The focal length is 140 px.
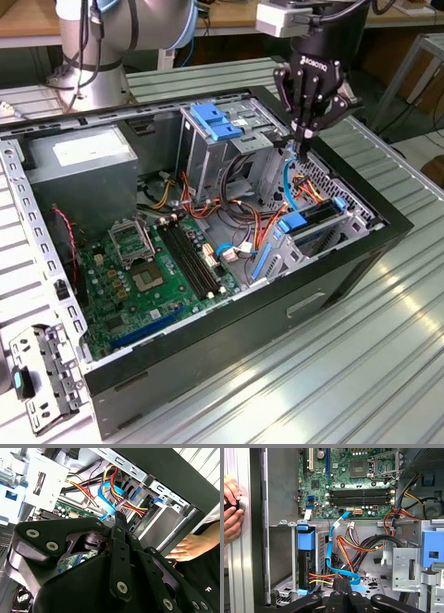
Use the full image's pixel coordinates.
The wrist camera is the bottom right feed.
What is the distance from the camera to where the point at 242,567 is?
0.44m

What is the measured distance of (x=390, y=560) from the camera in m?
0.28

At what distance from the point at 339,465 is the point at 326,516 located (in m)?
0.13

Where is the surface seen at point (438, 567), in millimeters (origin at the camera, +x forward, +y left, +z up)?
(174, -136, -46)

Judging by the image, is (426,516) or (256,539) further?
(426,516)

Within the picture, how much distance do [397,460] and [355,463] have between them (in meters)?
0.09

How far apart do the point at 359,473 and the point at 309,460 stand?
0.13 metres

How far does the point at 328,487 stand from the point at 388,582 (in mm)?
272

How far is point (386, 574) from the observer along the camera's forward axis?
0.34 metres

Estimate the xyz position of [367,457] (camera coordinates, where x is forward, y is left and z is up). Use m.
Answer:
(0.322, -0.079, 0.180)

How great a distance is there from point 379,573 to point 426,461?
259 millimetres

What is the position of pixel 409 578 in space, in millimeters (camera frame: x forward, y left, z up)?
(183, -103, -62)

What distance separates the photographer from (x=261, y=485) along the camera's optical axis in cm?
21.5

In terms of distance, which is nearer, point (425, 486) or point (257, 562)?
point (257, 562)

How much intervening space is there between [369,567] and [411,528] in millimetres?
171

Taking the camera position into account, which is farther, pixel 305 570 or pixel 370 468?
pixel 370 468

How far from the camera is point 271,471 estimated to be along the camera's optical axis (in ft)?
0.87

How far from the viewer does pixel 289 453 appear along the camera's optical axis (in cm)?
32.4

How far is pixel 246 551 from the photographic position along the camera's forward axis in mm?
432

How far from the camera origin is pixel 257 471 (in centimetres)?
21.1

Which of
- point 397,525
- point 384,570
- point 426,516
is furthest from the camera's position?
point 384,570

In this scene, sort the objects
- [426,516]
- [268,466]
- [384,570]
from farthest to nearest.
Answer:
1. [384,570]
2. [426,516]
3. [268,466]

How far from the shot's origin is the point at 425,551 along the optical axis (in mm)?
169
